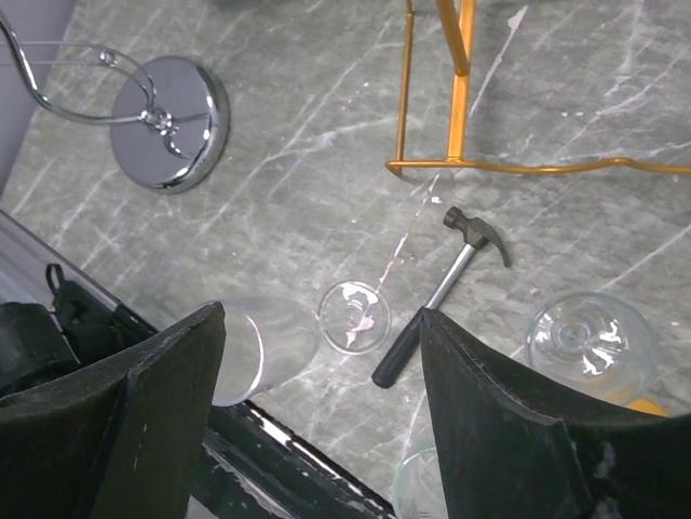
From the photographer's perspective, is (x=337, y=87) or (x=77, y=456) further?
(x=337, y=87)

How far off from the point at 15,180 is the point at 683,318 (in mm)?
737

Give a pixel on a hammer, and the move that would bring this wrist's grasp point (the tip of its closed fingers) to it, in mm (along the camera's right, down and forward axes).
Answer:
[444,281], offset (91, 1, 246)

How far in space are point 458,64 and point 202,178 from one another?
28.3 centimetres

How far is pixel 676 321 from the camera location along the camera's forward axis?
13.70 inches

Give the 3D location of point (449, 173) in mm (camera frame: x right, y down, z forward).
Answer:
(90, -74, 407)

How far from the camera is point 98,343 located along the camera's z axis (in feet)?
1.579

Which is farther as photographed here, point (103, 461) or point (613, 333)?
point (613, 333)

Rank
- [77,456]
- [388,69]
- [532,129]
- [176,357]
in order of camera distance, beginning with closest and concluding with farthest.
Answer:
[77,456] < [176,357] < [532,129] < [388,69]

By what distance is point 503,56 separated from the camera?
1.296 ft

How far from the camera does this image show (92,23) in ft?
1.825

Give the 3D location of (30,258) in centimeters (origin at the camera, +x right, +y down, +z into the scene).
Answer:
(-39.6, -0.1, 57.7)

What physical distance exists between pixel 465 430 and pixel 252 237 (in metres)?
0.399

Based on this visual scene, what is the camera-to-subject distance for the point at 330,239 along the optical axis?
443mm

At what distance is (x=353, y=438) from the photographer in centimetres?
43.0

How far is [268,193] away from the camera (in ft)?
1.533

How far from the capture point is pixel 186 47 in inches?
19.97

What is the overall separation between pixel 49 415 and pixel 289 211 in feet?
1.321
